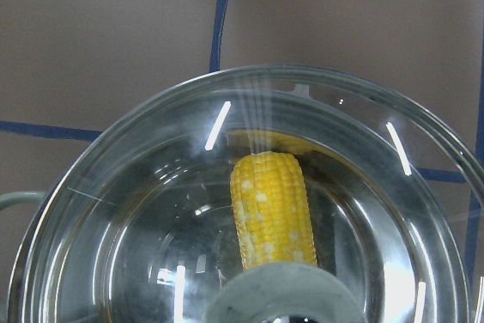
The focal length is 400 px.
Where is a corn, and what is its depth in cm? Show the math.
Location: (268, 185)
Edges: (234, 217), (308, 205)
Span in the image = √((308 - 234)² + (217 - 205)²) = 75 px
Physical span ≈ 4.8 cm
Depth = focal length × physical span / span in the image = 400 × 4.8 / 75 = 25.6 cm
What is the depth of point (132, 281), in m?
0.26
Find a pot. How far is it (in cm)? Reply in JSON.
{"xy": [136, 222], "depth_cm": 25.1}
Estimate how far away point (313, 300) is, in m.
0.15
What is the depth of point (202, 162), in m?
0.24
